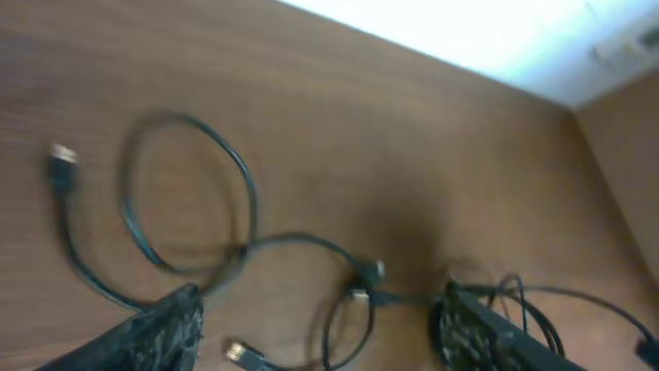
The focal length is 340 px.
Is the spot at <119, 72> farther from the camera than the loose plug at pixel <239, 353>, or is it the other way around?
The spot at <119, 72>.

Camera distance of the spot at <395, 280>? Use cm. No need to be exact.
Roughly 37 cm.

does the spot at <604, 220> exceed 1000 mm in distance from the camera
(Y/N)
N.

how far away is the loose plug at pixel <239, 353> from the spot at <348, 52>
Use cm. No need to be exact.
Roughly 41 cm.

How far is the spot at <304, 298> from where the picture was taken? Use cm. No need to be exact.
Roughly 31 cm.

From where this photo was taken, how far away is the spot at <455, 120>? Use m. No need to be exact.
Roughly 0.57 m.

